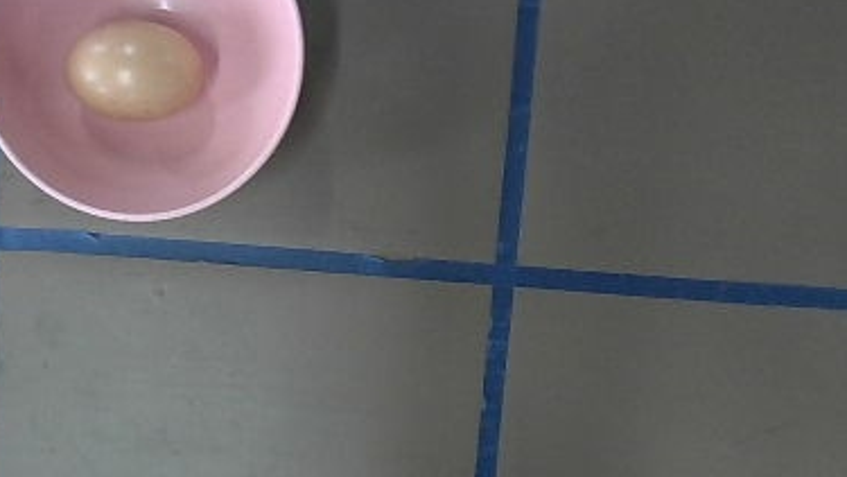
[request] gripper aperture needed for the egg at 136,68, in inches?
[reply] My estimate is 2.3 inches.
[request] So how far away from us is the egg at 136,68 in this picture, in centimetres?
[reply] Roughly 44.0 centimetres from the viewpoint.
